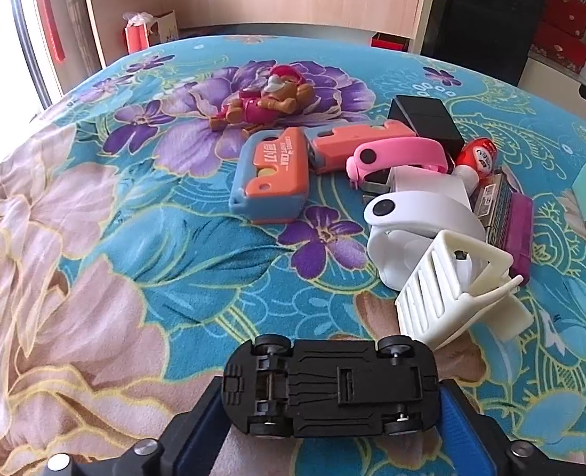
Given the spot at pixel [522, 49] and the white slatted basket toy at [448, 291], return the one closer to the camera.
white slatted basket toy at [448, 291]
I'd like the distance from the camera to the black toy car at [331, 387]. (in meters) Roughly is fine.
0.10
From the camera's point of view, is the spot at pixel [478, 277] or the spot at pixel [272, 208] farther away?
spot at pixel [272, 208]
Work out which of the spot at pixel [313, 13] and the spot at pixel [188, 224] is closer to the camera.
spot at pixel [188, 224]
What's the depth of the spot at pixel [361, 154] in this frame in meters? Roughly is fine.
0.16
